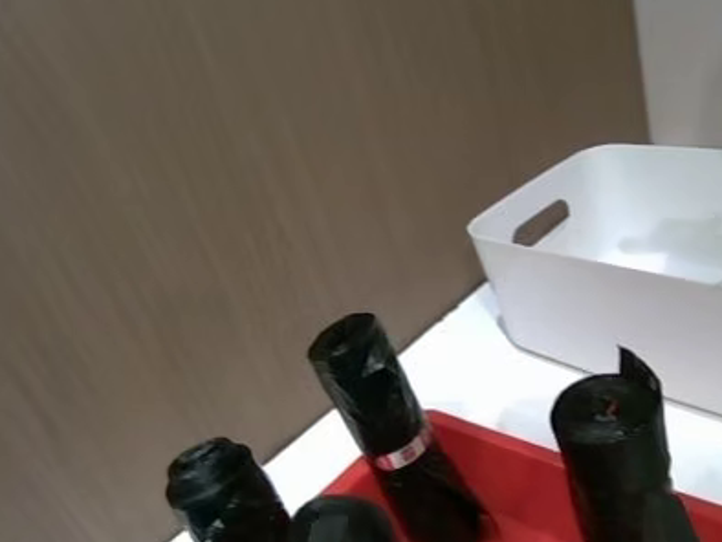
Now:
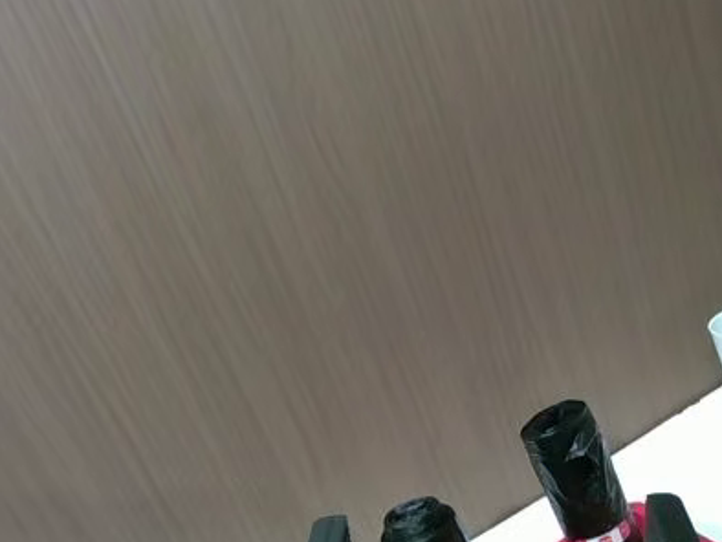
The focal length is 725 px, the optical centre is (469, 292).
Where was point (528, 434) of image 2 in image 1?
[317, 355]
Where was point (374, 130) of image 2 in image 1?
[80, 15]
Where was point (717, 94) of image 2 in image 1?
out of view
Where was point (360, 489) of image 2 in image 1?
[109, 445]
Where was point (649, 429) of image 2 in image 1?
[412, 337]
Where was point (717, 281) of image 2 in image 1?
[466, 185]
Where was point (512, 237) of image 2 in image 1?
[259, 144]
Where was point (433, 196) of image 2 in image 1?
[164, 98]
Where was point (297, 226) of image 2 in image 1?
out of view
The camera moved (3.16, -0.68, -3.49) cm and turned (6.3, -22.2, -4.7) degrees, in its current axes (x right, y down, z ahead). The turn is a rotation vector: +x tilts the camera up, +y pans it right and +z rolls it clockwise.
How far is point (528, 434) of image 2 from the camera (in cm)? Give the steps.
Same point in image 1: (317, 355)
Lens distortion: small
With the camera's turn undone = (317, 355) rotated by (-6.3, 22.2, 4.7) degrees = (593, 435)
Shift in x = 593 - 528 = 65 px
Pixels from centre = 593 - 469 = 124 px
Depth = (focal length * move right - pixels from centre * move ahead) / shift = (725 * 3.16 - 124 * (-3.49)) / 65 = (2291 - (-432.76)) / 65 = 2723.76 / 65 = 41.9 cm
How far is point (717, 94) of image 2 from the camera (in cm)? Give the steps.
Same point in image 1: out of view, so can't triangulate
Estimated depth ~ 66.9 cm
